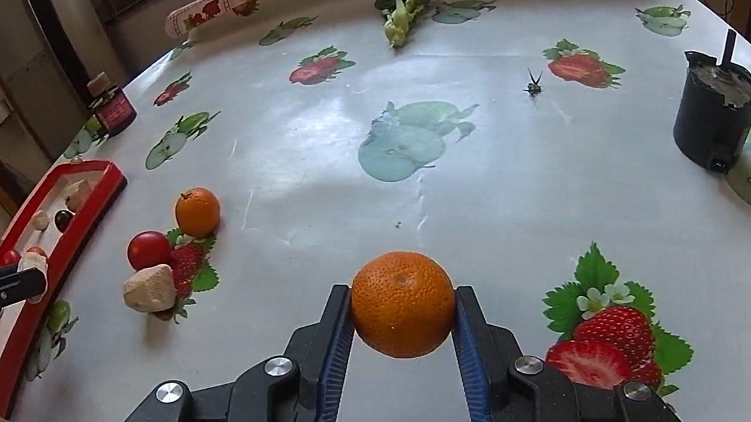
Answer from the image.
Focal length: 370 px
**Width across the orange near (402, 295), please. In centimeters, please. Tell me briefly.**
Probably around 3.2 centimeters.

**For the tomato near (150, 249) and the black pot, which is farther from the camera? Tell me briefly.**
The tomato, I'd say.

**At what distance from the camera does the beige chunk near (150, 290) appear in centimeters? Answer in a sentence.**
The depth is 18.5 centimeters.

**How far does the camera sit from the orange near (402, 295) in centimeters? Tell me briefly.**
Roughly 10.8 centimeters.

